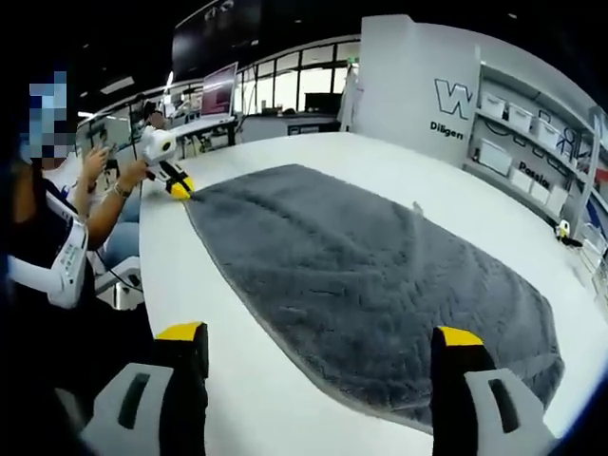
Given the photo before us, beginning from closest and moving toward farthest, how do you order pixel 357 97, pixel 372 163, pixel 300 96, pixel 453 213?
pixel 453 213, pixel 372 163, pixel 357 97, pixel 300 96

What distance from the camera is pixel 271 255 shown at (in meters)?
0.241

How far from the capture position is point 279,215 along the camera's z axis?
0.316m

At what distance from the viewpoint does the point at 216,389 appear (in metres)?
0.115

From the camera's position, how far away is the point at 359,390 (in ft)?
0.396

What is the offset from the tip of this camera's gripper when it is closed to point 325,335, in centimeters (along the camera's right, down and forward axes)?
(-0.2, 3.2, 3.4)

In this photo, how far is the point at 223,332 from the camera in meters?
0.162

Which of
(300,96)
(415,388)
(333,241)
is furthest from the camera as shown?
(300,96)

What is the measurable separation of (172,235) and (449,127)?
2845mm

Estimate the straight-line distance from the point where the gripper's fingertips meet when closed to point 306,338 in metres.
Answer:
0.049

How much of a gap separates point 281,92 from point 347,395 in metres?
5.665

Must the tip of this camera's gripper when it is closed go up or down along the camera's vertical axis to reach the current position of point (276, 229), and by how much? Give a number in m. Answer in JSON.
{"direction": "up", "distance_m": 0.066}

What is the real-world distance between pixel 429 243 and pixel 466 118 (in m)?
2.588

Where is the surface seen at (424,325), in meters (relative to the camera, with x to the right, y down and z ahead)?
(0.109, 0.088, 0.164)

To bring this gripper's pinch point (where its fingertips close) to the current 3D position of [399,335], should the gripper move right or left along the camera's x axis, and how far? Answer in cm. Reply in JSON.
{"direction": "right", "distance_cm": 6.7}

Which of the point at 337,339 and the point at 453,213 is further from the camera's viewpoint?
the point at 453,213

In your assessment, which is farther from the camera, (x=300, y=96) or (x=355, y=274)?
(x=300, y=96)

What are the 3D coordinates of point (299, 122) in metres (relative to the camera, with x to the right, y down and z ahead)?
(-0.192, -1.474, 2.288)

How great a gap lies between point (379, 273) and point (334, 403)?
15.1 cm

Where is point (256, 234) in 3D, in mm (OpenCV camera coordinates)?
(-82, -3, 273)

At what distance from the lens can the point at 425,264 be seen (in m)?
0.238

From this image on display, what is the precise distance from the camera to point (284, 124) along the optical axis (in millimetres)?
2211

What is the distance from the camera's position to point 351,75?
81.77 inches

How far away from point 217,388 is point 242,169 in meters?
0.511

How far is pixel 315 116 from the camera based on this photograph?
2.408 metres

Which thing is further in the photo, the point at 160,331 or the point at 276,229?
the point at 276,229

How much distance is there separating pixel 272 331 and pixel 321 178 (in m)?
0.372
